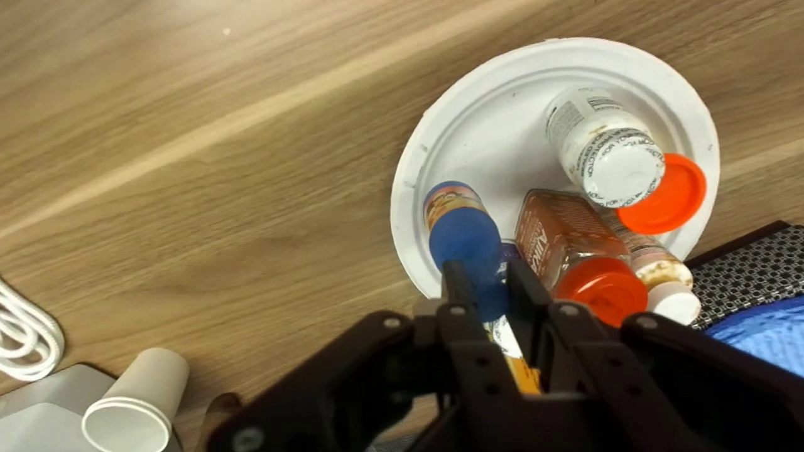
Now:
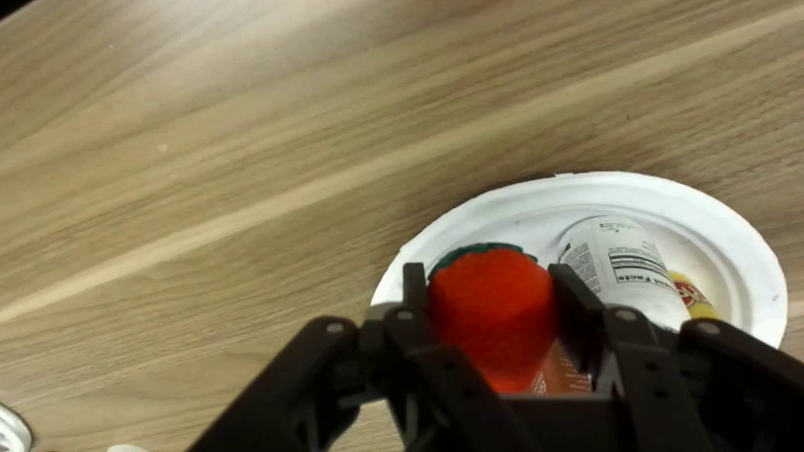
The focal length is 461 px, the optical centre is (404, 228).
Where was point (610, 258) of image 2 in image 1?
[589, 102]
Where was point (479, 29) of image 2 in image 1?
out of view
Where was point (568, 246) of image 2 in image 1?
[554, 111]
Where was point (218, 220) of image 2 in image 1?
[268, 101]
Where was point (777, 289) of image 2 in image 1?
[712, 137]
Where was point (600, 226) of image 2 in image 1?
[579, 90]
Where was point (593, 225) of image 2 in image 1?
[573, 90]
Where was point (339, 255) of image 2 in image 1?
[368, 132]
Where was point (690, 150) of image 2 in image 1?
[642, 29]
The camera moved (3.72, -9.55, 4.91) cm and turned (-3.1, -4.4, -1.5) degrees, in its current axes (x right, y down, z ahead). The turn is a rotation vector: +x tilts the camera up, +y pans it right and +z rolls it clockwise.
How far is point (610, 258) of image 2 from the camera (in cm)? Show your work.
Match in image 1: (589, 102)
Lens distortion: small
Corrected for the turn = (589, 102) rotated by (3.1, 4.4, 1.5) degrees = (639, 75)
Parallax in y = 75 - 258 = -183 px
Pixels from centre = 75 - 228 = -153 px
Depth = (focal length * move down - pixels from centre * move ahead) / parallax = (461 * (-9.55) - (-153) * 4.91) / (-183) = (-4402.55 - (-751.23)) / (-183) = -3651.32 / (-183) = 20.0 cm
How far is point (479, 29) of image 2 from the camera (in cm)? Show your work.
Match in image 1: out of view, so can't triangulate
Depth: about 18.9 cm
